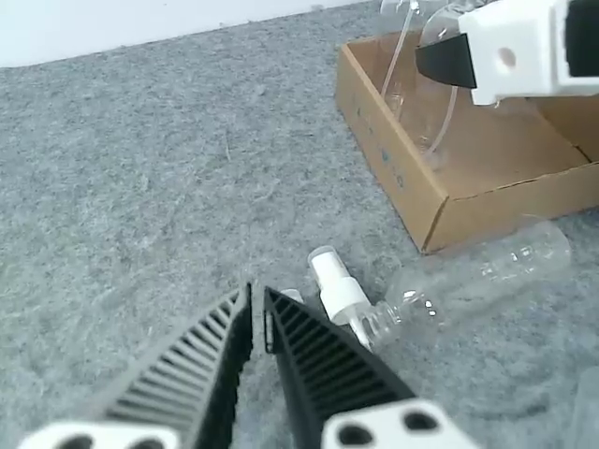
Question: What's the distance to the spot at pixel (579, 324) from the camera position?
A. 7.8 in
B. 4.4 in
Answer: A

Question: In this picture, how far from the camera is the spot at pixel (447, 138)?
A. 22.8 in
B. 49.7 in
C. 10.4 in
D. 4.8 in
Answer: C

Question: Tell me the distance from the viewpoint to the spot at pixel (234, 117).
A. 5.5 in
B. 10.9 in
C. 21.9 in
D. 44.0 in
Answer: B

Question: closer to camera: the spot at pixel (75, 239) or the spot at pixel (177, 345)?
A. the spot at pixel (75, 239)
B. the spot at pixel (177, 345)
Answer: B

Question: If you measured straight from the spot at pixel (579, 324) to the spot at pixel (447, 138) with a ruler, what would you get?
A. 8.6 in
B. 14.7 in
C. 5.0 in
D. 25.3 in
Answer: C

